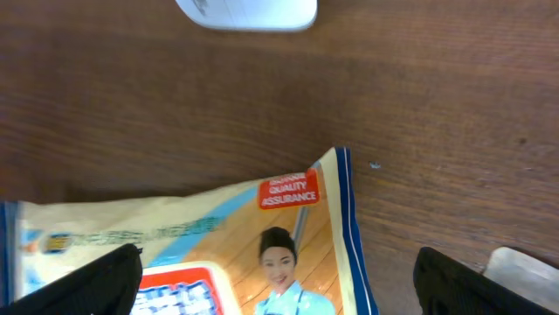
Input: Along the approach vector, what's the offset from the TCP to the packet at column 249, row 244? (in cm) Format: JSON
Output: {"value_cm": 2.7}
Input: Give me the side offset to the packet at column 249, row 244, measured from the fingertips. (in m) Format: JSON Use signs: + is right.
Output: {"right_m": -0.012}
